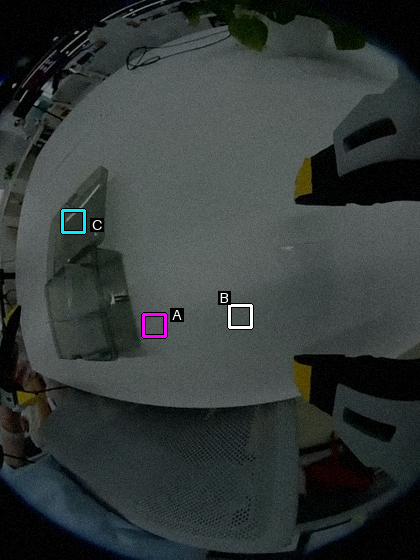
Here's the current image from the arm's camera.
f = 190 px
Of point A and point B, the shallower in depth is point B.
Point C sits 7.9 in from the camera.
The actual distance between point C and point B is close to 10.1 in.
